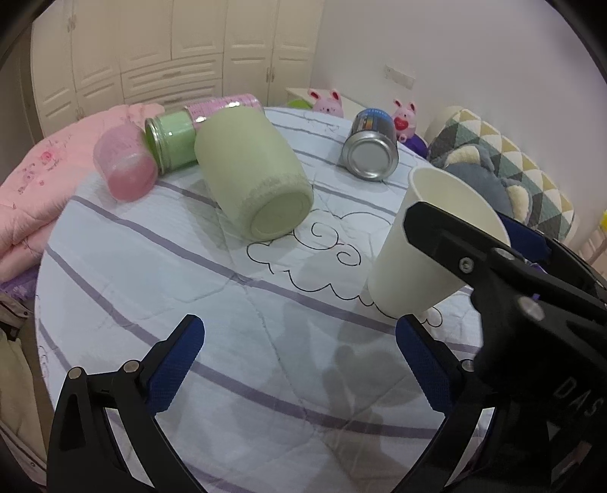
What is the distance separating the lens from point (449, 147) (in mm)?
711

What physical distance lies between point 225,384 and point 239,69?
1.970 m

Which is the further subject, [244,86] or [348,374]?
[244,86]

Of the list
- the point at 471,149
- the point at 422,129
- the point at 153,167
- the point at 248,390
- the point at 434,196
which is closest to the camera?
the point at 248,390

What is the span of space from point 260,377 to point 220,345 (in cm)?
3.0

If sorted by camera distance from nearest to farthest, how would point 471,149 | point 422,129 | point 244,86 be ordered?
point 471,149
point 422,129
point 244,86

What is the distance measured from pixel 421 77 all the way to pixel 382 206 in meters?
1.226

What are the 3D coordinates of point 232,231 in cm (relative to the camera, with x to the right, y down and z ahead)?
(-5.2, -1.5, 18.0)

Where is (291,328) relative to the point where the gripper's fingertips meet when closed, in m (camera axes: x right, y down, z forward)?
(-0.004, 0.013, 0.006)

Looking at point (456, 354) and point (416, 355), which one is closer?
point (416, 355)

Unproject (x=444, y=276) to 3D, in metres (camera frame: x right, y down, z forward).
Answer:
(0.072, 0.013, 0.100)

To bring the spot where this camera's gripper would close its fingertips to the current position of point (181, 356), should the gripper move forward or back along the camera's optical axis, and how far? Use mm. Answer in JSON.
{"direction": "back", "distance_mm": 49}

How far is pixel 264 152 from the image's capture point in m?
0.151

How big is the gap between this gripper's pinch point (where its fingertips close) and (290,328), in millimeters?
15

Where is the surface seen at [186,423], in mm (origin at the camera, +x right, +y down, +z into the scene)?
(-60, 93, 89)

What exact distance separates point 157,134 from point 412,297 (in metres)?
0.248

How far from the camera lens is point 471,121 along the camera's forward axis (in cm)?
64.6

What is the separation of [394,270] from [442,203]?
5.9 centimetres

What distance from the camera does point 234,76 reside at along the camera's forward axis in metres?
1.389

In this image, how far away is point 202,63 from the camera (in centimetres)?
119.0

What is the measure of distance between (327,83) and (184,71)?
112.3cm

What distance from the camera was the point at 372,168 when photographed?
24.0 cm

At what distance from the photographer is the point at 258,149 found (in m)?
0.152

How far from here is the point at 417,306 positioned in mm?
130

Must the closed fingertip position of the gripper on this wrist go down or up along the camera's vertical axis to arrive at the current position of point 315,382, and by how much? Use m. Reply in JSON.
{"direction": "down", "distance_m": 0.040}

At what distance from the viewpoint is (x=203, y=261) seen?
0.158 meters

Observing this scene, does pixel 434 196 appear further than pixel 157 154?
No
